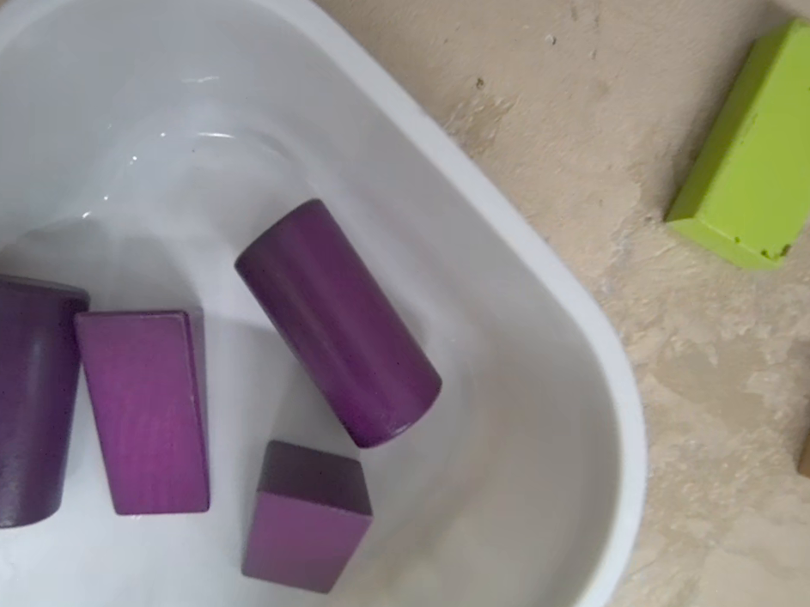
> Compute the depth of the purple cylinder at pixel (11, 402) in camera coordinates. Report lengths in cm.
Around 14.6 cm.
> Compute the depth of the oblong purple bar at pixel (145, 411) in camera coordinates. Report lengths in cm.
Around 15.8 cm.
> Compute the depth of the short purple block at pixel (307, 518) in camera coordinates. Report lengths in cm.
Around 14.8 cm.
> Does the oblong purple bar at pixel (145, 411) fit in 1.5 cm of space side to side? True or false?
False.
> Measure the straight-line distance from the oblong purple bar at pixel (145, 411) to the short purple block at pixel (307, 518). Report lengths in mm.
Around 52 mm.
